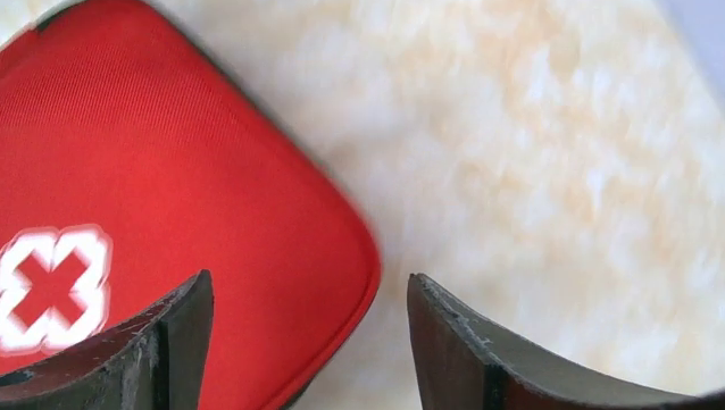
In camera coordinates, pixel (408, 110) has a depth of 34 cm.
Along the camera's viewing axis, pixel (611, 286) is 32 cm out.
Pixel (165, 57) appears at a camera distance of 24 cm.
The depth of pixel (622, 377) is 31 cm.
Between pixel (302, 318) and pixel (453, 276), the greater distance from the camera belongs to pixel (453, 276).
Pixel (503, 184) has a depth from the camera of 33 cm.
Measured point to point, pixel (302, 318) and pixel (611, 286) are 21 cm apart.
